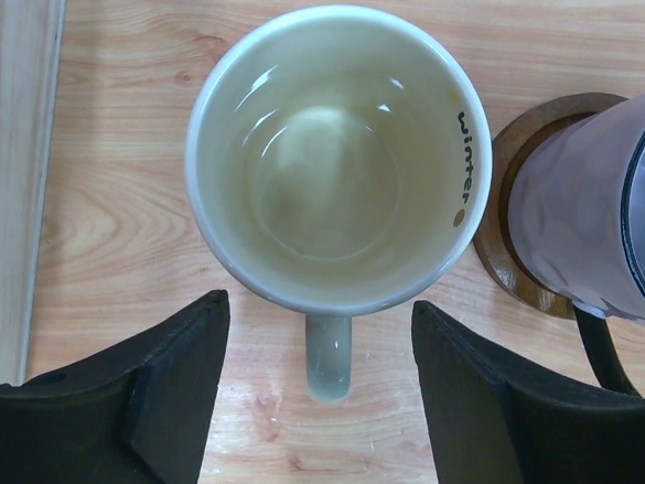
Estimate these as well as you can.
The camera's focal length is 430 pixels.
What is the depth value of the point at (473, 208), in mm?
111 mm.

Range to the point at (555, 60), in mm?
213 mm.

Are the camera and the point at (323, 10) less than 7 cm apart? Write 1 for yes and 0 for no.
0

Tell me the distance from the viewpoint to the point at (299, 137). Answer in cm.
18.3 cm.

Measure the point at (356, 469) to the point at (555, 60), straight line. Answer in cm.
23.1 cm.

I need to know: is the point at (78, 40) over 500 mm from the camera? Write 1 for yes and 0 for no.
0

